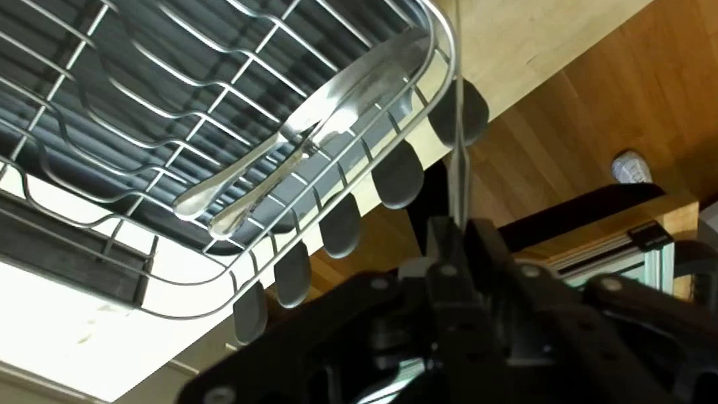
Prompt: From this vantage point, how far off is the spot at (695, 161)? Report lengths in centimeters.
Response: Maybe 175.0 centimeters.

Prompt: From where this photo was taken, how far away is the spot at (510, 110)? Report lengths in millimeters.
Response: About 1487 millimeters.

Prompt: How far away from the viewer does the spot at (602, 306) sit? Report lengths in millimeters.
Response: That's 115 millimeters.

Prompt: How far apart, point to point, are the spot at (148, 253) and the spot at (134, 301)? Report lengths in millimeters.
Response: Roughly 62 millimeters in a straight line.

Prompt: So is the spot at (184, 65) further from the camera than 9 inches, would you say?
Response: Yes

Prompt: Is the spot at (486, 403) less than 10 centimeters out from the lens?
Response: Yes

